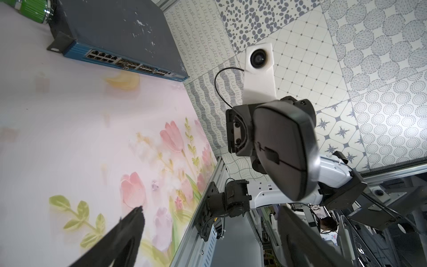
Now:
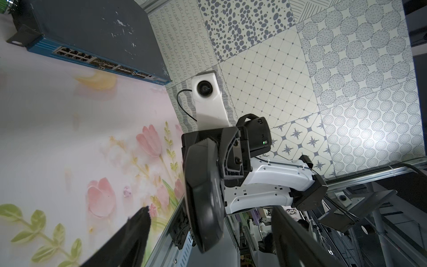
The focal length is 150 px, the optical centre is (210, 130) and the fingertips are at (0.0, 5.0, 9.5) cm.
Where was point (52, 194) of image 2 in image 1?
[92, 187]
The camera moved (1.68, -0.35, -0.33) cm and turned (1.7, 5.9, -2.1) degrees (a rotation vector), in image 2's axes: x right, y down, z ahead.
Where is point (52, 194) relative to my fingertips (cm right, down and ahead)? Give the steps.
In image 1: (92, 187)
Lens distortion: small
Without the rotation = (92, 187) rotated by (-1.7, -5.9, 2.1) degrees = (61, 193)
Shift in x = 61 − 52 = 9 px, too small to triangulate
Depth ≈ 21.8 cm
Right of the camera ≈ -23.1 cm
Down from the camera ≈ 8.9 cm
Offset = (right, down, depth) − fingertips = (-23.1, 8.9, 21.8) − (0.0, 5.0, 9.5) = (-23.1, 3.9, 12.3) cm
Is that point where the fingertips would close? no
